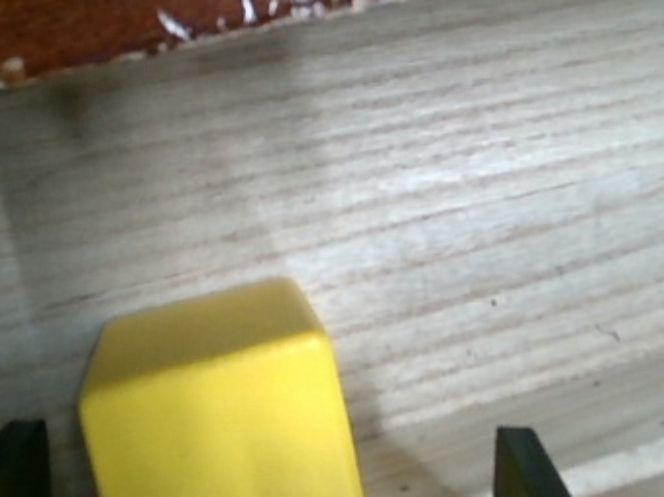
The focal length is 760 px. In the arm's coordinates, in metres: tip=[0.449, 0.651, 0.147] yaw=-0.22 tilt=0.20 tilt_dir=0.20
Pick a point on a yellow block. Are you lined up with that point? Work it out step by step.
Yellow block: at (213, 409)
Where the gripper would land: (279, 444)
Error right in the image ≈ -0.014 m
Error up in the image ≈ 0.013 m
Image right, in the arm's axes = (cos(yaw), sin(yaw)) = (cos(-0.22), sin(-0.22)) = (0.976, -0.218)
Image up, in the arm's axes = (-sin(yaw), cos(yaw)) = (0.218, 0.976)
Move = error right * image right + error up * image up = -0.014 * (0.976, -0.218) + 0.013 * (0.218, 0.976) = (-0.011, 0.016) m
Target = tip + move = (0.449, 0.651) + (-0.011, 0.016) = (0.438, 0.667) m
Distance to move = sqrt((-0.011)^2 + 0.016^2) = 0.019 m
Lined up (within 0.02 m)? 0.019 < 0.02, so yes
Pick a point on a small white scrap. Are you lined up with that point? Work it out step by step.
Small white scrap: at (169, 22)
Where the gripper would land: (279, 444)
Error right in the image ≈ -0.020 m
Error up in the image ≈ 0.082 m
Image right, in the arm's axes = (cos(yaw), sin(yaw)) = (cos(-0.22), sin(-0.22)) = (0.976, -0.218)
Image up, in the arm's axes = (-sin(yaw), cos(yaw)) = (0.218, 0.976)
Move = error right * image right + error up * image up = -0.020 * (0.976, -0.218) + 0.082 * (0.218, 0.976) = (-0.002, 0.084) m
Target = tip + move = (0.449, 0.651) + (-0.002, 0.084) = (0.447, 0.735) m
Distance to move = sqrt((-0.002)^2 + 0.084^2) = 0.084 m
Lined up (within 0.02 m)? 0.084 >= 0.02, so no
